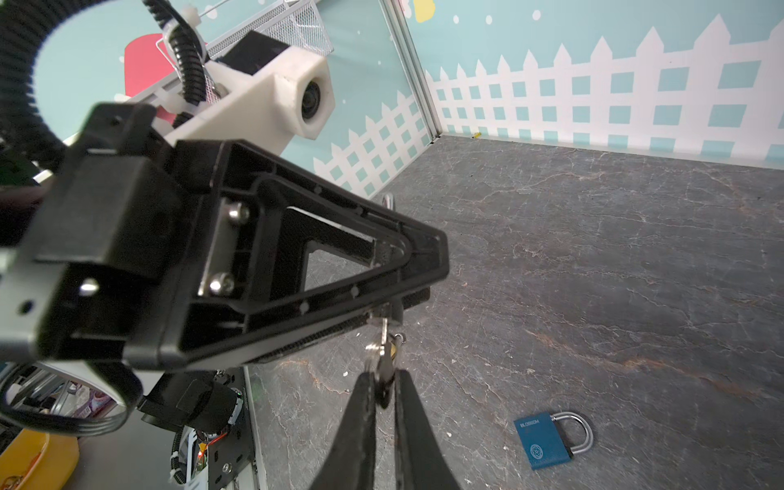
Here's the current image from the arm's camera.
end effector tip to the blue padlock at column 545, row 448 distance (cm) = 25.4
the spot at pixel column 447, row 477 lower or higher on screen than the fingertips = lower
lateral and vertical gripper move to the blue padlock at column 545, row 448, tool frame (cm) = right 14.9; down 19.0
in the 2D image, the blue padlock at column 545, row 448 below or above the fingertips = below
